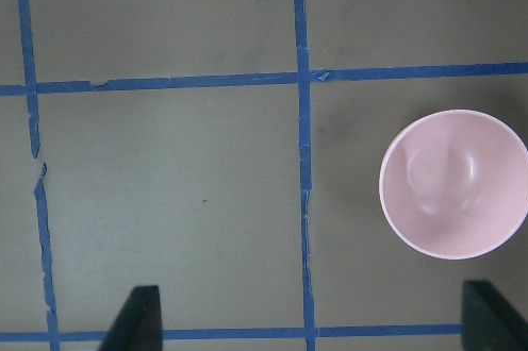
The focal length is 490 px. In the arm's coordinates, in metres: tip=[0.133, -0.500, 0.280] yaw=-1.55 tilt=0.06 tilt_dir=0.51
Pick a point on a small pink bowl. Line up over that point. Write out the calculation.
Small pink bowl: pixel (457, 172)
Going straight down, the gripper lands at: (296, 164)
Gap right in the picture ≈ 0.141 m
Gap up in the picture ≈ -0.010 m
Picture right, in the arm's axes = (cos(yaw), sin(yaw)) = (cos(-1.55), sin(-1.55)) = (0.021, -1.000)
Picture up, in the arm's axes = (-sin(yaw), cos(yaw)) = (1.000, 0.021)
Move = gap right · picture right + gap up · picture up = 0.141 · (0.021, -1.000) + (-0.010) · (1.000, 0.021) = (-0.007, -0.141) m
Target = tip + move = (0.133, -0.500) + (-0.007, -0.141) = (0.126, -0.641) m
Length of the move = √((-0.007)² + (-0.141)²) = 0.141 m
Lined up before moving (within 0.02 m)? 0.141 ≥ 0.02, so no
